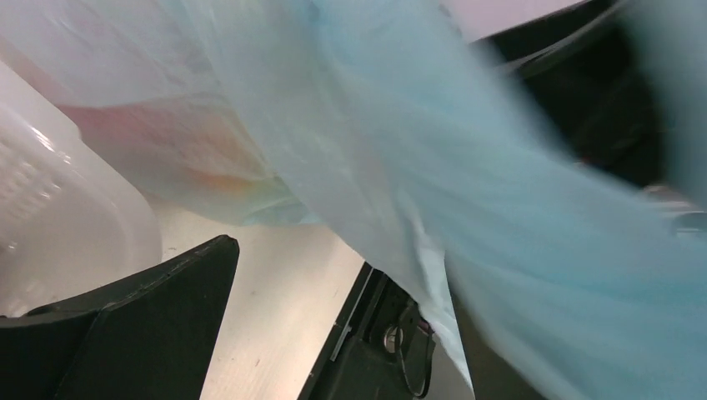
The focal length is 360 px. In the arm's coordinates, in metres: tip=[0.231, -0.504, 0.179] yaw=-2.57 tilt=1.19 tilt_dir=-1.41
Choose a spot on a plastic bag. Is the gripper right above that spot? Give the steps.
Plastic bag: pixel (111, 58)
Spot straight below the gripper: (192, 247)
Error right in the image: about -0.062 m
Error up in the image: about 0.123 m
Image right, in the arm's axes = (cos(yaw), sin(yaw)) = (cos(-2.57), sin(-2.57)) = (-0.841, -0.541)
Image up, in the arm's axes = (-sin(yaw), cos(yaw)) = (0.541, -0.841)
Move = error right * image right + error up * image up = -0.062 * (-0.841, -0.541) + 0.123 * (0.541, -0.841) = (0.119, -0.070) m
New position = tip + move = (0.231, -0.504) + (0.119, -0.070) = (0.350, -0.574) m
Distance to move = sqrt(0.119^2 + (-0.070)^2) = 0.138 m
Lined up (within 0.02 m)? 0.138 >= 0.02, so no
